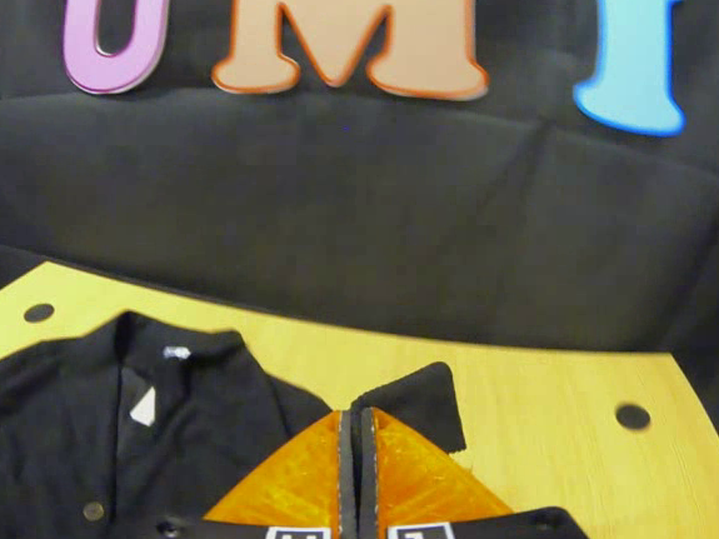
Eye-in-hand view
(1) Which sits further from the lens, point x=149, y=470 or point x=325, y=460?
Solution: point x=149, y=470
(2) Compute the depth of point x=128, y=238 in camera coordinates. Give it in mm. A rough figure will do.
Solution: 588
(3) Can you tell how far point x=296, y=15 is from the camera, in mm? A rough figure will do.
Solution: 412
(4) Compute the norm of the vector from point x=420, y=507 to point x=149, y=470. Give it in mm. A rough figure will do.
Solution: 301
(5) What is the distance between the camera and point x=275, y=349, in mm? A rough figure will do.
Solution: 471
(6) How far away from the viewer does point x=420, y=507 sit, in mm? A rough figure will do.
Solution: 79
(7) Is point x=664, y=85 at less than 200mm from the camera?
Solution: no
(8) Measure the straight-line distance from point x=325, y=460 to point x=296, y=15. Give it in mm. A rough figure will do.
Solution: 520
